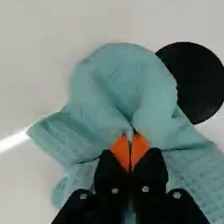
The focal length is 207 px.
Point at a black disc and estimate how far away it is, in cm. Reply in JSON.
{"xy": [196, 84], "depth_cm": 21.9}
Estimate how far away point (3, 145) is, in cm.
22.5
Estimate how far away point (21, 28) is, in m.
0.236
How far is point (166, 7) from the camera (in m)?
0.231
